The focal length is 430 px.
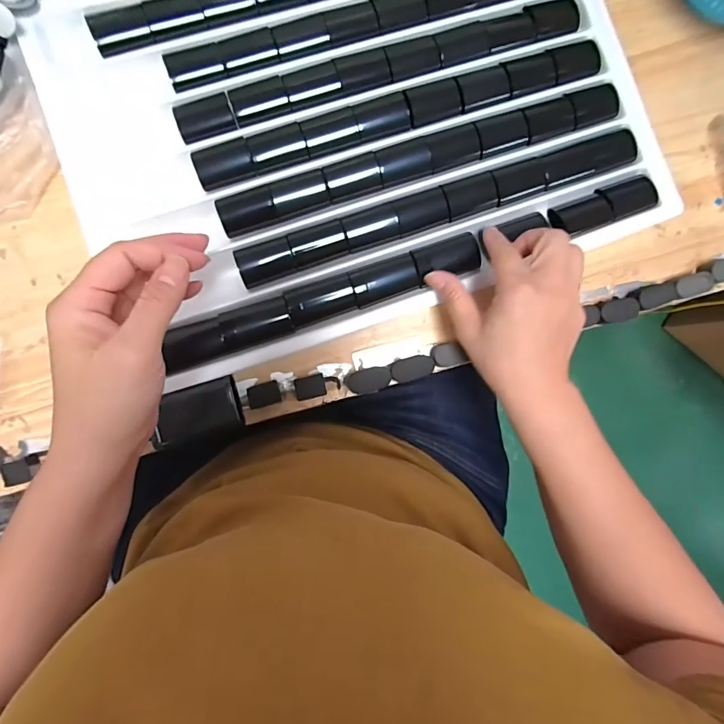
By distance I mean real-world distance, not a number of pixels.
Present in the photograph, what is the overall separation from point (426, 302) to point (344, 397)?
11.4 cm

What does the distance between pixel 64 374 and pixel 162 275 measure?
6.9 cm

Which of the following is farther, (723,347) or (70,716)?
(723,347)

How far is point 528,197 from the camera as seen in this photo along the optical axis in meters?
0.378

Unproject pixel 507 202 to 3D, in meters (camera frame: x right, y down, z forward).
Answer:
(0.130, -0.146, 0.374)

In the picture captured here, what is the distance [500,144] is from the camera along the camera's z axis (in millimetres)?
370

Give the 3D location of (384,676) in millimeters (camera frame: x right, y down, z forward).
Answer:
(8, 112, 165)

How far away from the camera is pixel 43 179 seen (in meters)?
0.345

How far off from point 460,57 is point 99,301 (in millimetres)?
363

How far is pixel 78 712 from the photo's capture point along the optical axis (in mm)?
162

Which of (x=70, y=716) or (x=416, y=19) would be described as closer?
(x=70, y=716)

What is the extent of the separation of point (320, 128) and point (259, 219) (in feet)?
0.310

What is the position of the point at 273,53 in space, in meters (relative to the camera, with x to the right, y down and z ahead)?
(-0.077, -0.269, 0.349)

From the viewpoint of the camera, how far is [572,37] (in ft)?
1.238

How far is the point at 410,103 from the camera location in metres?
0.357

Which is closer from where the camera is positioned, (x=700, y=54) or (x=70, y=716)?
(x=70, y=716)

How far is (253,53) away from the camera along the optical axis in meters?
0.349

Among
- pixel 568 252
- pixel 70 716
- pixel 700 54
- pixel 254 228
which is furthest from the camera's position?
pixel 700 54

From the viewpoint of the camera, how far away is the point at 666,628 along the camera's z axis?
298 millimetres

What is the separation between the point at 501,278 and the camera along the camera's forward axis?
31.2 cm

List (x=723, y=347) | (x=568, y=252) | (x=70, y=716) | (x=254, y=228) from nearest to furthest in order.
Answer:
1. (x=70, y=716)
2. (x=568, y=252)
3. (x=254, y=228)
4. (x=723, y=347)

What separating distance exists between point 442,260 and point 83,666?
33.5cm

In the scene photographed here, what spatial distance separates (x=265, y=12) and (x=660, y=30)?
15.18 inches
